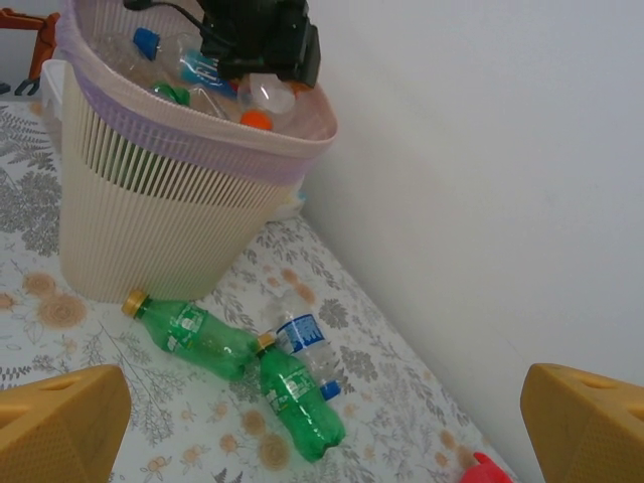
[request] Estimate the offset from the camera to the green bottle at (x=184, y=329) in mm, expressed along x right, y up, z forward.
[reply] [-155, -100, 444]
